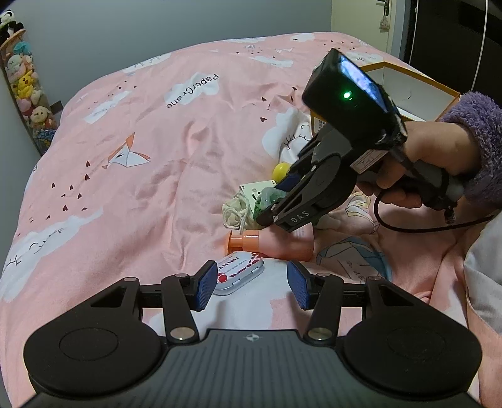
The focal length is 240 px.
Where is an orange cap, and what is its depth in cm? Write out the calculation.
Position in the image: (246, 243)
Edges: (226, 243), (258, 241)
Apparent size = sqrt((258 - 226)^2 + (243 - 241)^2) = 32 px
True size ≈ 3.6 cm
Distance from the camera = focal length * true size / apparent size = 240 * 3.6 / 32 = 27.0 cm
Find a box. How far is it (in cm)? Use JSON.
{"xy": [422, 99], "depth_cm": 40.8}
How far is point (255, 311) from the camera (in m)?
0.165
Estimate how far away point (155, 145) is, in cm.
41.3
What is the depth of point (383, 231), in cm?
26.0
